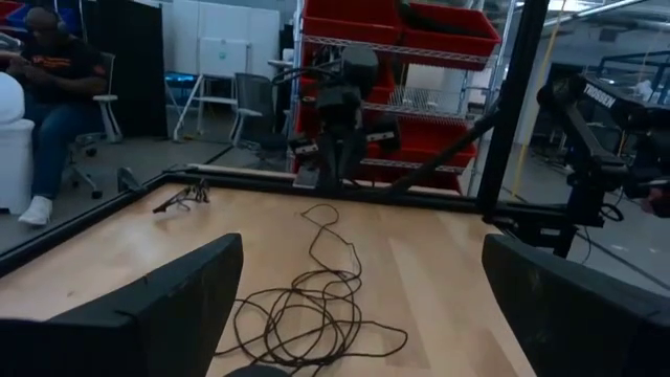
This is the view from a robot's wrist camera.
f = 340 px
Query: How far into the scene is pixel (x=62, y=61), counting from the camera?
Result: That's 2.430 m.
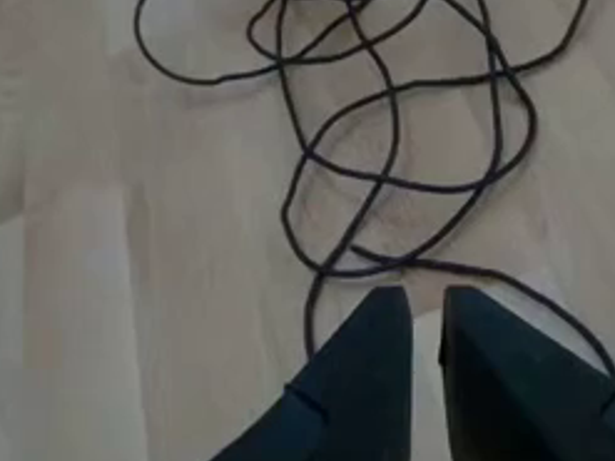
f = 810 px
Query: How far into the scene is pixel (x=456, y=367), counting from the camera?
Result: That's 0.095 m.
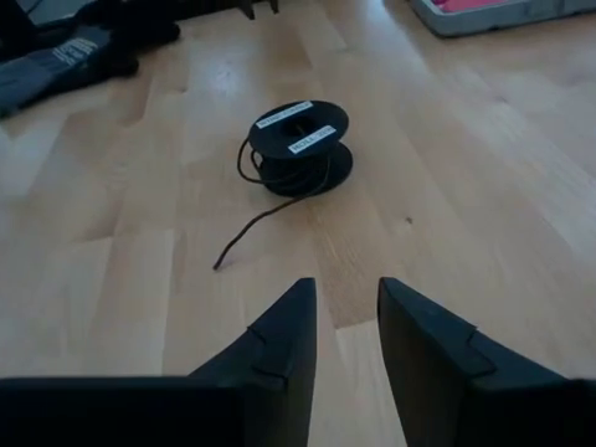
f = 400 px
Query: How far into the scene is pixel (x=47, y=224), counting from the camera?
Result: That's 0.297 m.
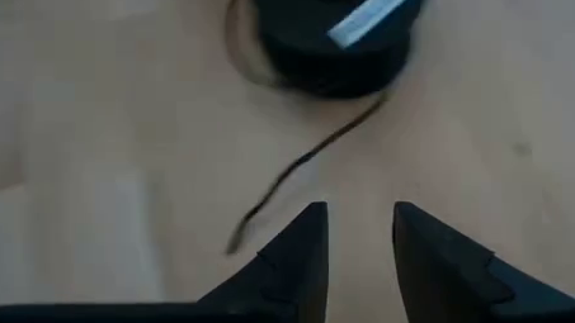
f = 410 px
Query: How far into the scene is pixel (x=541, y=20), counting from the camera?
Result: That's 0.172 m.
